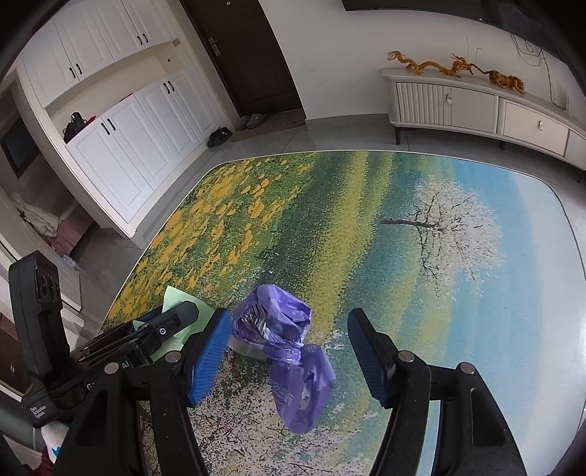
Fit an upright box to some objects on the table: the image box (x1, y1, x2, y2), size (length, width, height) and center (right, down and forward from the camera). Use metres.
1. purple plastic bag: [270, 343, 335, 434], [0.047, 0.040, 0.033], [0.009, 0.086, 0.111] m

